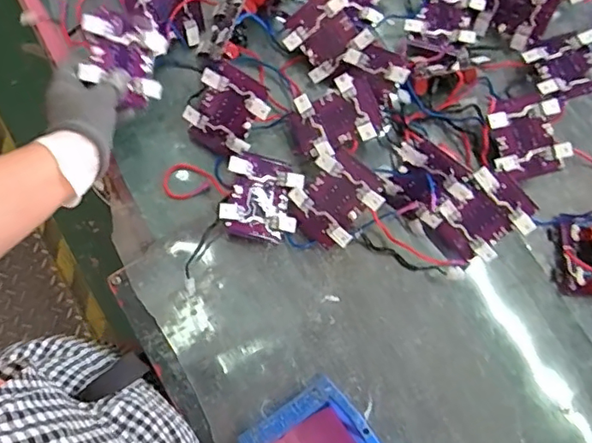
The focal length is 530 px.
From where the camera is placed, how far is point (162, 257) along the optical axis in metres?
0.60

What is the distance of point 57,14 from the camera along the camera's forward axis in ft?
2.12

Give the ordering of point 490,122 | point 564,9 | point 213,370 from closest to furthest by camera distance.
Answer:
point 213,370 → point 490,122 → point 564,9

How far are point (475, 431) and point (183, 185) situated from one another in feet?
1.42

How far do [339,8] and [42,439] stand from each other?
549 millimetres

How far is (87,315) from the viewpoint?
4.376 ft

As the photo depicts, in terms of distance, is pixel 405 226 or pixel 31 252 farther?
pixel 31 252

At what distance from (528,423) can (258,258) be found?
0.35m

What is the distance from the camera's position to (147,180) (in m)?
0.62

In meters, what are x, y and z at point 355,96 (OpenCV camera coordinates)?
(0.069, -0.145, 0.621)

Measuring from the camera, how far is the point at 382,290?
62.3 centimetres

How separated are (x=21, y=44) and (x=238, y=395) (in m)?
1.27

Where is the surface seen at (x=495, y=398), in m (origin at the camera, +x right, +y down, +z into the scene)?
(0.223, 0.199, 0.614)

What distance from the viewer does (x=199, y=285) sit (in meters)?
0.59

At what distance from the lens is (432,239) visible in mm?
631

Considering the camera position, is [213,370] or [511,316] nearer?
[213,370]

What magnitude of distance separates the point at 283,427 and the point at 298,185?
26.0 centimetres

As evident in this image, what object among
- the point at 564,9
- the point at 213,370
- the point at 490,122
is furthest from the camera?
the point at 564,9

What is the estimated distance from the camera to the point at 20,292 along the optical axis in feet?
2.41

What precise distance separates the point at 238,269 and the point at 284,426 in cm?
17.4

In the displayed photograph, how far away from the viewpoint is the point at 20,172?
437mm

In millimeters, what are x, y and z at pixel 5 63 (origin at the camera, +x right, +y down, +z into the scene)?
(-794, -432, 1404)

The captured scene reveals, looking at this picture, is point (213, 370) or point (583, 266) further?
point (583, 266)
